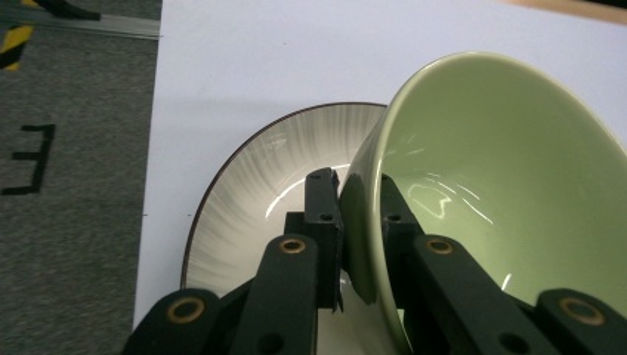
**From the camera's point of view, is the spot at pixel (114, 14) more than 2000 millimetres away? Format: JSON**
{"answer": false}

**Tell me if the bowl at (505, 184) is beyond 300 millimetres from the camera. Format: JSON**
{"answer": false}

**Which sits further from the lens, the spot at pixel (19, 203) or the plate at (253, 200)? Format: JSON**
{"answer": "spot at pixel (19, 203)"}

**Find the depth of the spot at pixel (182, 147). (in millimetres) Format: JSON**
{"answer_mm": 169}

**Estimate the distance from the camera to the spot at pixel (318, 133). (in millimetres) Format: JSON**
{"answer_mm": 169}

